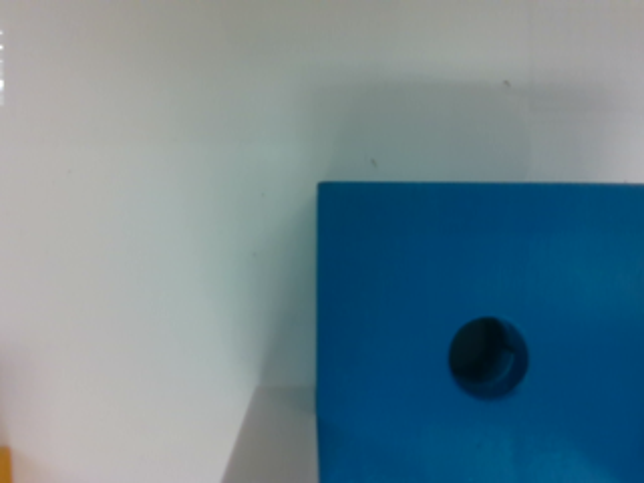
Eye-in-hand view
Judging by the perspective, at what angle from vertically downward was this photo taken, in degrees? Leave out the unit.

3

